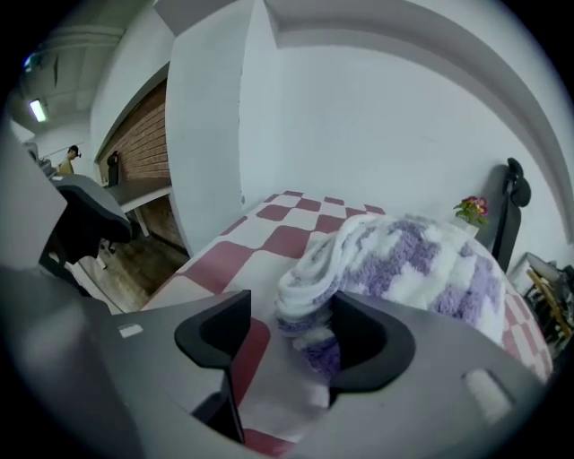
Tell me: pixel <315, 115> or pixel <176, 200>, which is nearer the camera?
[A] pixel <315, 115>
[B] pixel <176, 200>
A
camera to pixel <351, 274> distance pls
[A] 0.096 m
[B] 0.184 m
[C] 0.352 m
A
what is distance of pixel <289, 298> to the camera
[A] 0.184 m
[B] 0.090 m
B
Find the depth of pixel <369, 114>.
[A] 0.656 m
[B] 0.169 m
[C] 0.086 m
[D] 0.333 m
D
Distance, pixel <221, 125> to pixel <199, 279>?
[A] 0.400 m
[B] 0.828 m
[C] 0.193 m
A
What is the depth value of pixel <199, 279>?
[A] 0.533 m
[B] 0.143 m
[C] 0.276 m
B
Estimate depth: pixel <221, 125>.
[A] 0.190 m
[B] 0.310 m
B
